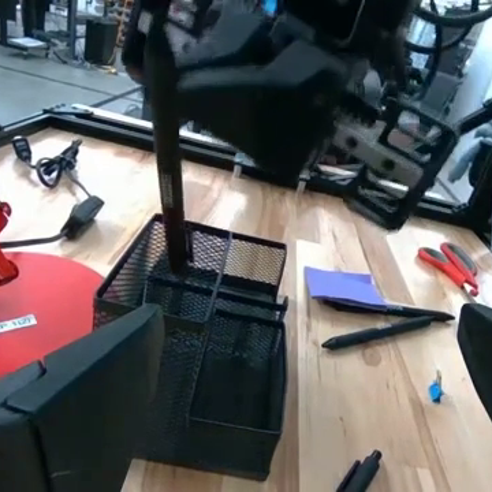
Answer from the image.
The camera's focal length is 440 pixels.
<question>How far are the fingers' ends from the organizer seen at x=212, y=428?</question>
<answer>roughly 0.155 meters</answer>
<question>How far are the fingers' ends from the black pen seen at x=346, y=340?</question>
<answer>roughly 0.283 meters</answer>
